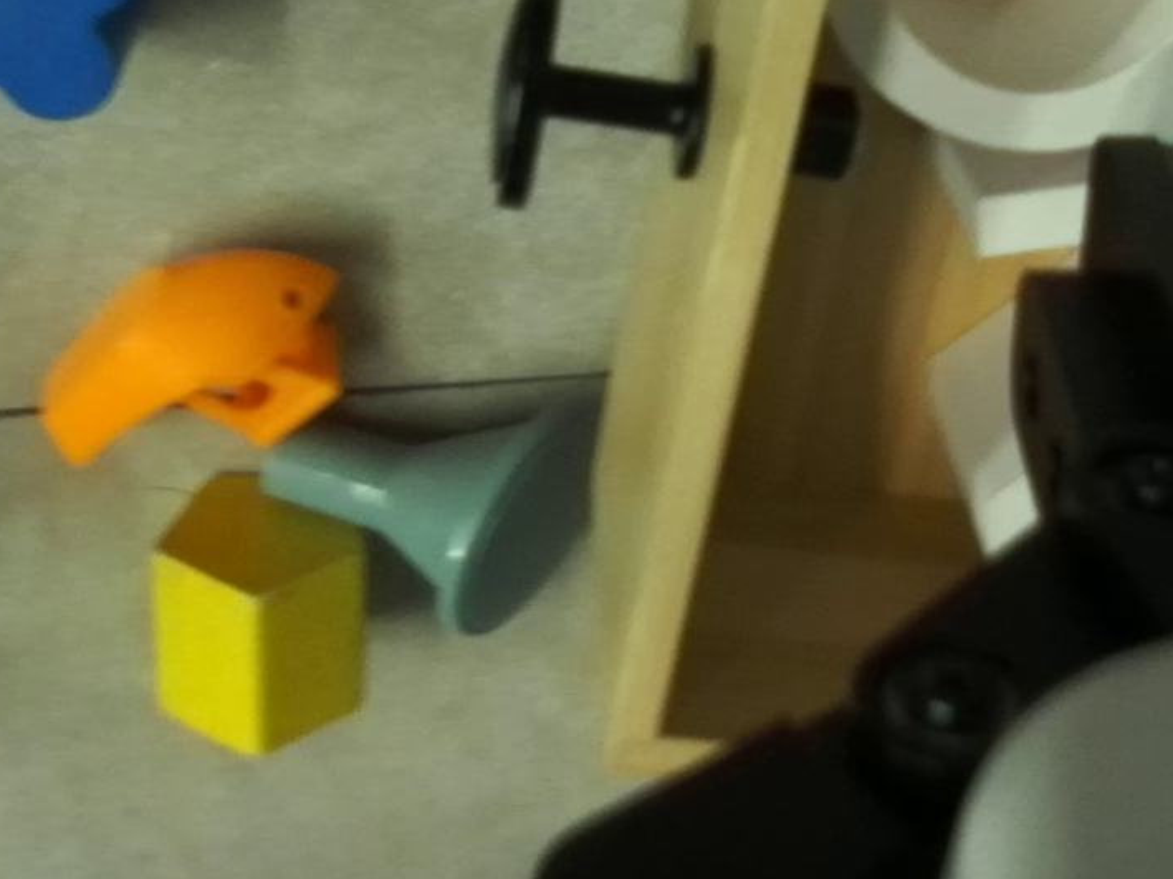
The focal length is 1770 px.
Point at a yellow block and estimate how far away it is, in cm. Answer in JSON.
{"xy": [265, 563], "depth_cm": 34.1}
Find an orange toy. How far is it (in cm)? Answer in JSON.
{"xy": [210, 340], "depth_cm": 32.4}
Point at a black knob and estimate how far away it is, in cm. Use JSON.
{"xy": [541, 91], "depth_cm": 20.7}
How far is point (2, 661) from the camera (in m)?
0.379
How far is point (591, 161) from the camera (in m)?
0.350
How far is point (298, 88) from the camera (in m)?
0.335
